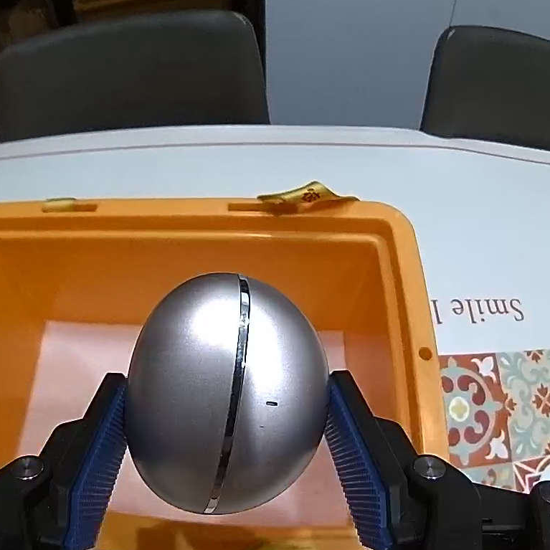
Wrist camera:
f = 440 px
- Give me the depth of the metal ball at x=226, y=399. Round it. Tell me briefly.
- The depth of the metal ball at x=226, y=399 is 10 cm.
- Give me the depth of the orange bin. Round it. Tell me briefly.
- The depth of the orange bin is 33 cm.
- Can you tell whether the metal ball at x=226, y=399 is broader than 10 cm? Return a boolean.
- False
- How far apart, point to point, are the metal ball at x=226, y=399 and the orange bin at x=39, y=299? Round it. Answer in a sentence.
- Taking depth into account, the metal ball at x=226, y=399 and the orange bin at x=39, y=299 are 28 cm apart.
